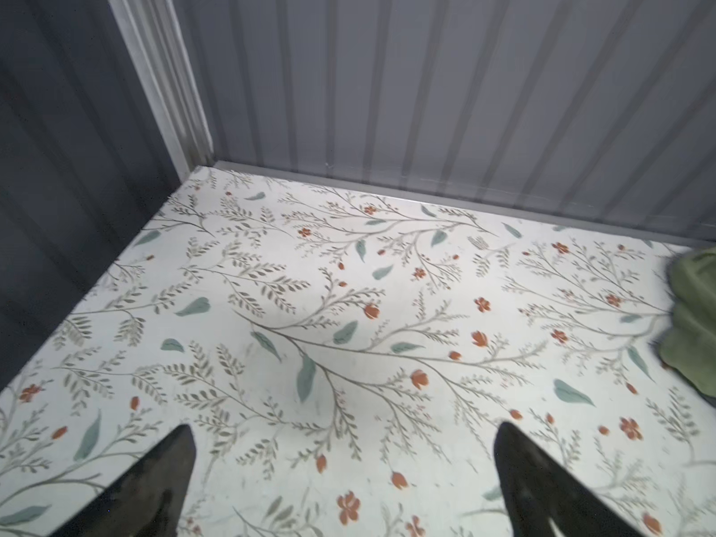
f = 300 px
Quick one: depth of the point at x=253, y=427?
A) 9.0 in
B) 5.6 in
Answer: A
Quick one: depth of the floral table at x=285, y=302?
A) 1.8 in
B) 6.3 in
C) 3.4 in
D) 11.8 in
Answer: D
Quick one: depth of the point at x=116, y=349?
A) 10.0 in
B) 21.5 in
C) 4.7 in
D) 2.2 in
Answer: A
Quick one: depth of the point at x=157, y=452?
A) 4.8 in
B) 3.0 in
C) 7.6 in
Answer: B
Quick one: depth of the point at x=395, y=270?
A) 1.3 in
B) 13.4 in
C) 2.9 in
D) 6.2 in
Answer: B
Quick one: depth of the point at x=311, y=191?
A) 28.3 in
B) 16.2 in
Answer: B
